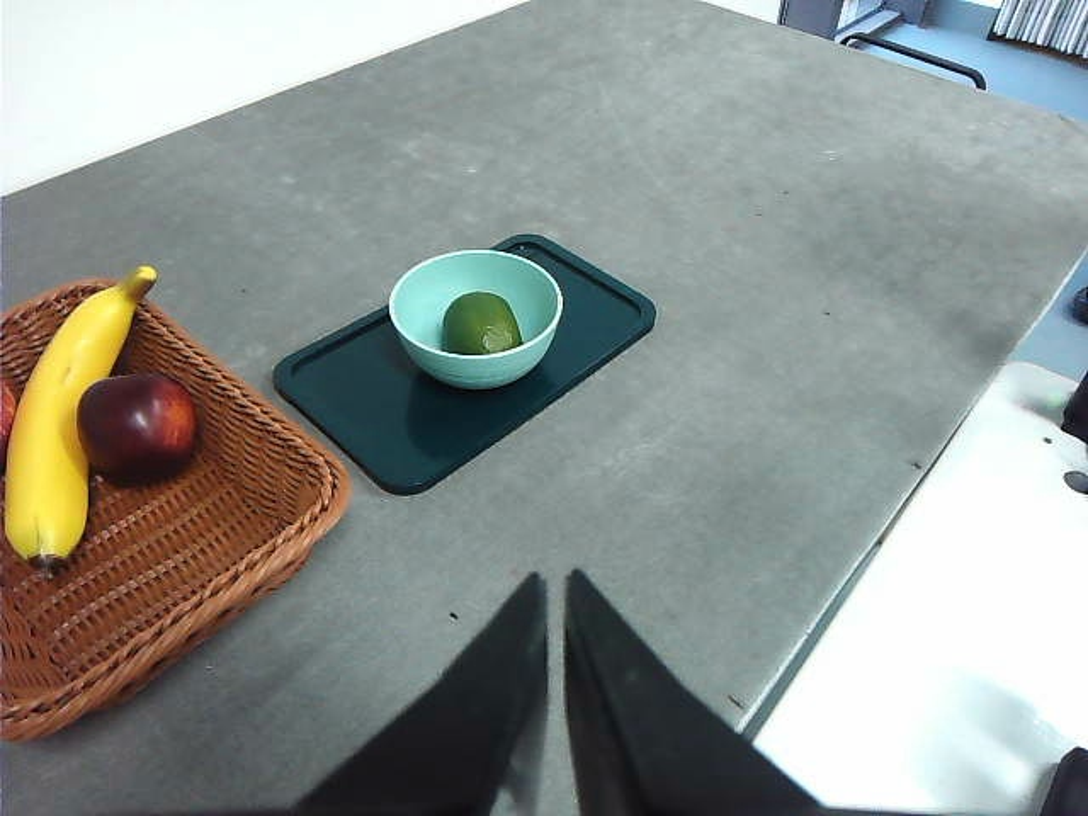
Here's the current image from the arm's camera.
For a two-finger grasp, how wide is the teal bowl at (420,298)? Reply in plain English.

The teal bowl at (420,298) measures 11.6cm across.

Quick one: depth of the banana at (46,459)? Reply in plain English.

From the viewpoint of this photo, the banana at (46,459) is 44.2cm away.

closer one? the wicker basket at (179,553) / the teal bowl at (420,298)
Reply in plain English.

Between the teal bowl at (420,298) and the wicker basket at (179,553), the nearer to the camera turns out to be the wicker basket.

